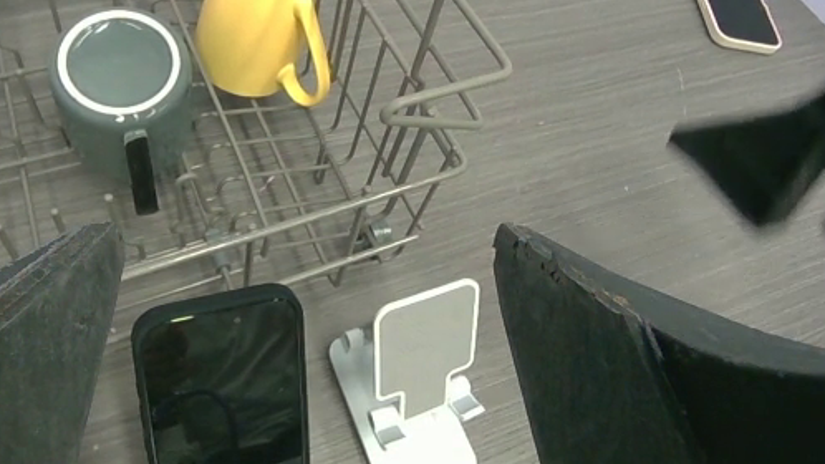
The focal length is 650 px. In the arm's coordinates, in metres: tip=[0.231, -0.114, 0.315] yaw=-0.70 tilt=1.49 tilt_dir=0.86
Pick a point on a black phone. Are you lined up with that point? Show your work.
Black phone: at (217, 358)
Going straight down, the gripper lands at: (257, 424)
Gap right in the picture ~ -0.020 m
Gap up in the picture ~ 0.020 m
Picture right, in the arm's axes = (cos(yaw), sin(yaw)) = (cos(-0.70), sin(-0.70)) = (0.765, -0.644)
Picture up, in the arm's axes = (-sin(yaw), cos(yaw)) = (0.644, 0.765)
Move = gap right * picture right + gap up * picture up = -0.020 * (0.765, -0.644) + 0.020 * (0.644, 0.765) = (-0.002, 0.028) m
Target = tip + move = (0.231, -0.114) + (-0.002, 0.028) = (0.229, -0.086) m
Distance to move = sqrt((-0.002)**2 + 0.028**2) = 0.028 m
Lined up (within 0.02 m)? 0.028 >= 0.02, so no
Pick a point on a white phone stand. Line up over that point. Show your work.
White phone stand: at (406, 391)
Going straight down, the gripper lands at: (257, 424)
Gap right in the picture ~ 0.087 m
Gap up in the picture ~ 0.033 m
Picture right, in the arm's axes = (cos(yaw), sin(yaw)) = (cos(-0.70), sin(-0.70)) = (0.765, -0.644)
Picture up, in the arm's axes = (-sin(yaw), cos(yaw)) = (0.644, 0.765)
Move = gap right * picture right + gap up * picture up = 0.087 * (0.765, -0.644) + 0.033 * (0.644, 0.765) = (0.088, -0.031) m
Target = tip + move = (0.231, -0.114) + (0.088, -0.031) = (0.319, -0.145) m
Distance to move = sqrt(0.088**2 + (-0.031)**2) = 0.093 m
Already lined up (within 0.02 m)? 0.093 >= 0.02, so no
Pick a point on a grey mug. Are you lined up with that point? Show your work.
Grey mug: at (118, 73)
Going straight down, the gripper lands at: (257, 424)
Gap right in the picture ~ -0.092 m
Gap up in the picture ~ 0.193 m
Picture right, in the arm's axes = (cos(yaw), sin(yaw)) = (cos(-0.70), sin(-0.70)) = (0.765, -0.644)
Picture up, in the arm's axes = (-sin(yaw), cos(yaw)) = (0.644, 0.765)
Move = gap right * picture right + gap up * picture up = -0.092 * (0.765, -0.644) + 0.193 * (0.644, 0.765) = (0.054, 0.207) m
Target = tip + move = (0.231, -0.114) + (0.054, 0.207) = (0.285, 0.093) m
Distance to move = sqrt(0.054**2 + 0.207**2) = 0.214 m
Lined up (within 0.02 m)? 0.214 >= 0.02, so no
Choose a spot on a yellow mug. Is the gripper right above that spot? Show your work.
Yellow mug: at (259, 7)
Going straight down, the gripper lands at: (257, 424)
Gap right in the picture ~ -0.013 m
Gap up in the picture ~ 0.260 m
Picture right, in the arm's axes = (cos(yaw), sin(yaw)) = (cos(-0.70), sin(-0.70)) = (0.765, -0.644)
Picture up, in the arm's axes = (-sin(yaw), cos(yaw)) = (0.644, 0.765)
Move = gap right * picture right + gap up * picture up = -0.013 * (0.765, -0.644) + 0.260 * (0.644, 0.765) = (0.157, 0.207) m
Target = tip + move = (0.231, -0.114) + (0.157, 0.207) = (0.388, 0.093) m
Distance to move = sqrt(0.157**2 + 0.207**2) = 0.260 m
Lined up (within 0.02 m)? 0.260 >= 0.02, so no
